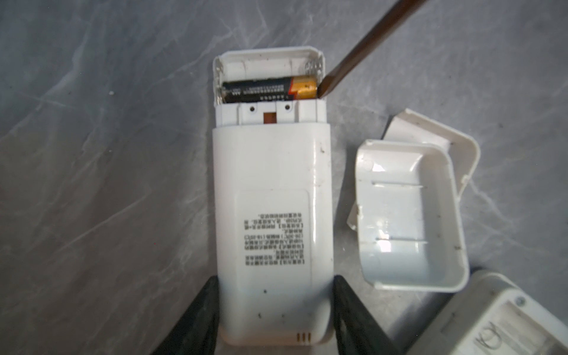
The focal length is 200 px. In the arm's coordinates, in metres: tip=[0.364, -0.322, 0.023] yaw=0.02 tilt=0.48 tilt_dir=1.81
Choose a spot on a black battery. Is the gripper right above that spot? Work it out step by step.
Black battery: at (267, 89)
Where the gripper would land: (275, 289)
Error right in the picture ~ -0.002 m
Error up in the picture ~ 0.087 m
Picture right, in the arm's axes = (cos(yaw), sin(yaw)) = (cos(0.02), sin(0.02)) = (1.000, 0.020)
Picture up, in the arm's axes = (-sin(yaw), cos(yaw)) = (-0.020, 1.000)
Move = error right * picture right + error up * picture up = -0.002 * (1.000, 0.020) + 0.087 * (-0.020, 1.000) = (-0.004, 0.087) m
Goal = tip + move = (0.364, -0.322) + (-0.004, 0.087) = (0.360, -0.235) m
Length of the move = sqrt((-0.004)**2 + 0.087**2) = 0.087 m
Lined up (within 0.02 m)? 0.087 >= 0.02, so no
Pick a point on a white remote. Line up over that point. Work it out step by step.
White remote: at (274, 200)
Where the gripper would land: (275, 289)
Error right in the picture ~ 0.001 m
Error up in the picture ~ 0.041 m
Picture right, in the arm's axes = (cos(yaw), sin(yaw)) = (cos(0.02), sin(0.02)) = (1.000, 0.020)
Picture up, in the arm's axes = (-sin(yaw), cos(yaw)) = (-0.020, 1.000)
Move = error right * picture right + error up * picture up = 0.001 * (1.000, 0.020) + 0.041 * (-0.020, 1.000) = (0.000, 0.041) m
Goal = tip + move = (0.364, -0.322) + (0.000, 0.041) = (0.364, -0.281) m
Length of the move = sqrt(0.000**2 + 0.041**2) = 0.041 m
Lined up before moving (within 0.02 m)? 0.041 >= 0.02, so no
